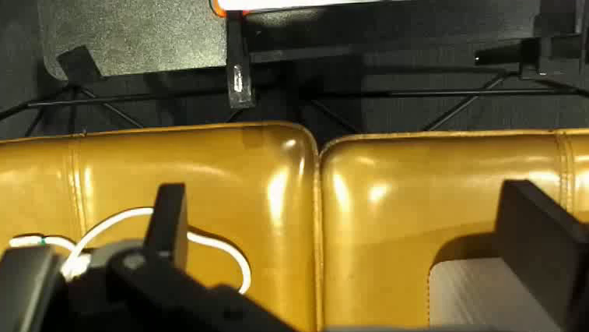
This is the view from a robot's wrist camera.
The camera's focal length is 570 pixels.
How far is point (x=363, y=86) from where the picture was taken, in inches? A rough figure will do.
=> Somewhere near 48 inches.
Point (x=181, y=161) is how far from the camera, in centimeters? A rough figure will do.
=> Roughly 52 centimeters.
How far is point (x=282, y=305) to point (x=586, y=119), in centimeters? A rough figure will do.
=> About 98 centimeters, straight-line.
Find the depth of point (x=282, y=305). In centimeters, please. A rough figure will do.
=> I'd say 53 centimeters.
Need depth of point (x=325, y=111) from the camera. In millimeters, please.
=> Roughly 1207 millimeters from the viewpoint.
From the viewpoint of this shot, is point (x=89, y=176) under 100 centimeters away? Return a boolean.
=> True
